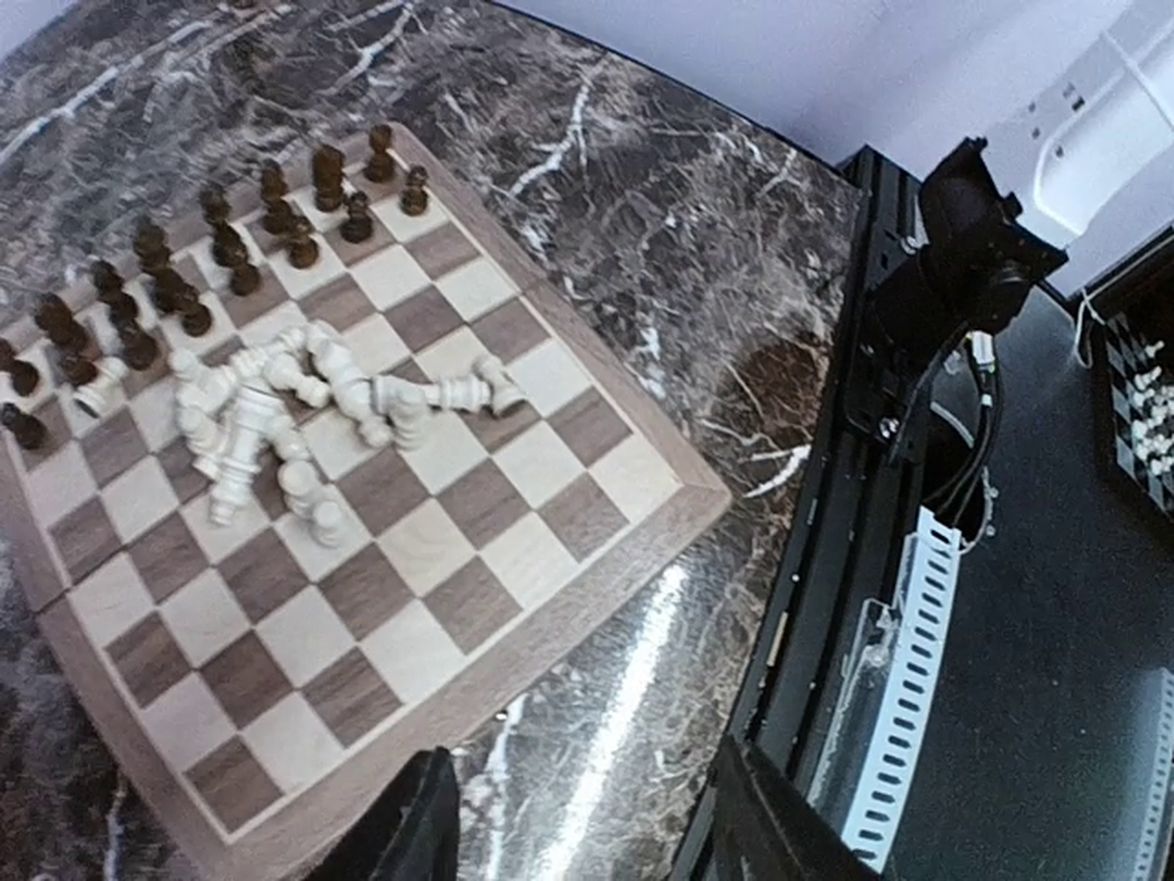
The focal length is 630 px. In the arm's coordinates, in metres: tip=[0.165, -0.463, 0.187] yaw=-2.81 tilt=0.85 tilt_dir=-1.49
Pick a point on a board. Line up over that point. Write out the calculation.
Board: at (259, 670)
Going straight down, the gripper lands at: (480, 730)
Error right in the image ≈ -0.088 m
Error up in the image ≈ 0.018 m
Image right, in the arm's axes = (cos(yaw), sin(yaw)) = (cos(-2.81), sin(-2.81)) = (-0.946, -0.326)
Image up, in the arm's axes = (-sin(yaw), cos(yaw)) = (0.326, -0.946)
Move = error right × image right + error up × image up = -0.088 × (-0.946, -0.326) + 0.018 × (0.326, -0.946) = (0.089, 0.012) m
New position = tip + move = (0.165, -0.463) + (0.089, 0.012) = (0.254, -0.451) m
Distance to move = √(0.089² + 0.012²) = 0.090 m
Lined up already (within 0.02 m)? 0.090 ≥ 0.02, so no
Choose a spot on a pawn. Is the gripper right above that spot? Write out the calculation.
Pawn: at (356, 228)
Going straight down, the gripper lands at: (480, 730)
Error right in the image ≈ -0.071 m
Error up in the image ≈ 0.222 m
Image right, in the arm's axes = (cos(yaw), sin(yaw)) = (cos(-2.81), sin(-2.81)) = (-0.946, -0.326)
Image up, in the arm's axes = (-sin(yaw), cos(yaw)) = (0.326, -0.946)
Move = error right × image right + error up × image up = -0.071 × (-0.946, -0.326) + 0.222 × (0.326, -0.946) = (0.140, -0.187) m
New position = tip + move = (0.165, -0.463) + (0.140, -0.187) = (0.305, -0.650) m
Distance to move = √(0.140² + (-0.187)²) = 0.234 m
Lined up (within 0.02 m)? 0.234 ≥ 0.02, so no
